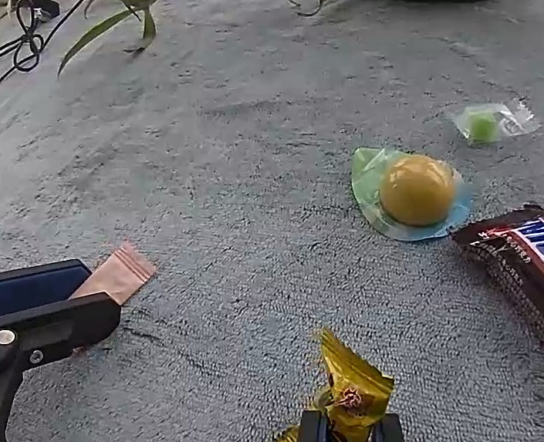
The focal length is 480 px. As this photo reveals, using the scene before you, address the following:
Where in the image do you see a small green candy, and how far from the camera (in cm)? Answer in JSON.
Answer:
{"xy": [482, 122], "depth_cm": 19.0}

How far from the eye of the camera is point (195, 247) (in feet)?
0.613

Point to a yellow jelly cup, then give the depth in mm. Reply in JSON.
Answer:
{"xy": [416, 189], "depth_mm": 163}

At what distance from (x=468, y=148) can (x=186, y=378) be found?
0.149 meters

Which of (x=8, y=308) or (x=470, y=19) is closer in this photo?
(x=8, y=308)

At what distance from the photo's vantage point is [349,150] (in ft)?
0.678

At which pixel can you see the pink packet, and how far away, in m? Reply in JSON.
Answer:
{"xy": [123, 271], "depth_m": 0.184}

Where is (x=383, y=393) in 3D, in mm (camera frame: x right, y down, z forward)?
(27, 41, 107)

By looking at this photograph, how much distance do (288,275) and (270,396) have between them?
46 millimetres

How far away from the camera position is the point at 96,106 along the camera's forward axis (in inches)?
11.66

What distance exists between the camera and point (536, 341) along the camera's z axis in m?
0.128

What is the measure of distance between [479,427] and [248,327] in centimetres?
8.1

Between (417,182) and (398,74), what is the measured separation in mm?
106

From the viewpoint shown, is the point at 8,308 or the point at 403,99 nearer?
the point at 8,308

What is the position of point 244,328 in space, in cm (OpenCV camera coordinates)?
(-0.9, 3.6, 15.6)

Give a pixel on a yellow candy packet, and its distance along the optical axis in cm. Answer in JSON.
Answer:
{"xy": [353, 395], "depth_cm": 10.7}

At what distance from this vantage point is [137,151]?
0.245m

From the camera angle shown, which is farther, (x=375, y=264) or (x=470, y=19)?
(x=470, y=19)

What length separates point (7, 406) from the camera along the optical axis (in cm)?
11.2

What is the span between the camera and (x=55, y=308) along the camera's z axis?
14.8cm

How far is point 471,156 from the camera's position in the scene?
190mm
